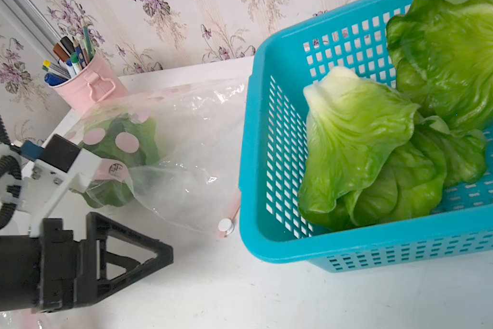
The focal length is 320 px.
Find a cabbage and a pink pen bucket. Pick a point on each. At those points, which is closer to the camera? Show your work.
Cabbage: pixel (484, 49), depth ~ 26.6 cm
Pink pen bucket: pixel (95, 85), depth ~ 52.1 cm
Comparison: 26.6 < 52.1
Answer: cabbage
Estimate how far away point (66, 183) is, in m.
0.28
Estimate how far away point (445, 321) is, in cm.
24.3
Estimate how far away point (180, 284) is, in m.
0.35
